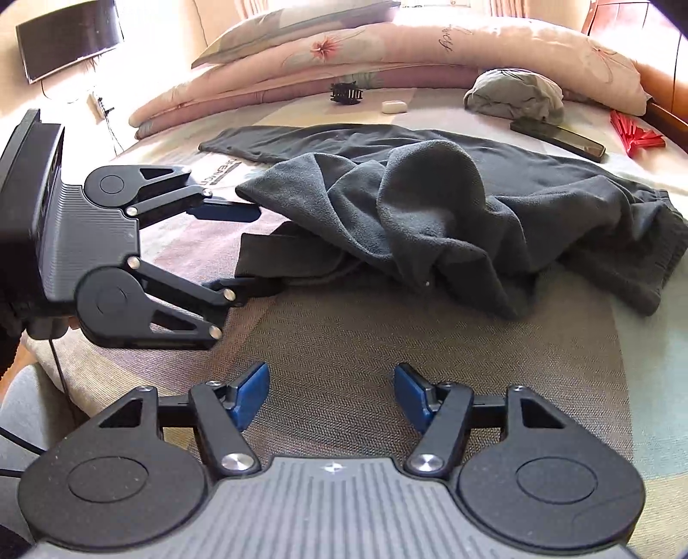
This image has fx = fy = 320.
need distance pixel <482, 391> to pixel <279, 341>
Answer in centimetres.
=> 12.1 cm
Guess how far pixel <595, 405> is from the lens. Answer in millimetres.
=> 120 mm
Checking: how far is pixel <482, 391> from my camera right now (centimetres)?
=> 14.5 cm
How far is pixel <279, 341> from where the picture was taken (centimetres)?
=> 19.5 cm
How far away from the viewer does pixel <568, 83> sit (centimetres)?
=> 49.1 cm
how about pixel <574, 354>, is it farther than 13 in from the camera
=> nope
